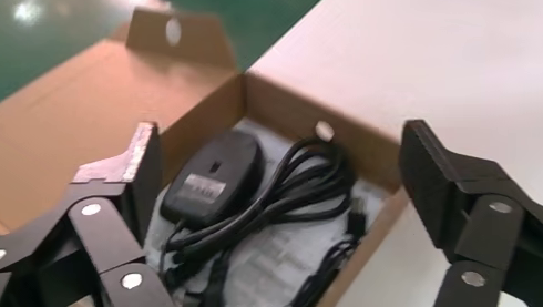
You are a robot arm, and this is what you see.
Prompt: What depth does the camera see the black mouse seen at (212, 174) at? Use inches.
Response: about 14 inches

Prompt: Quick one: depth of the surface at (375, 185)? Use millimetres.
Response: about 411 millimetres

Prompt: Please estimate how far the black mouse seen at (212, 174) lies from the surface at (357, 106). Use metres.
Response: about 0.18 metres

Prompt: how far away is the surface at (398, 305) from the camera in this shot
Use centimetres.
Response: about 34 centimetres

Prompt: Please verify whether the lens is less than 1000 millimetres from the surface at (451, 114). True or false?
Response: true

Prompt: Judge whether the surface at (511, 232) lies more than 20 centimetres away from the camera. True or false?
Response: false

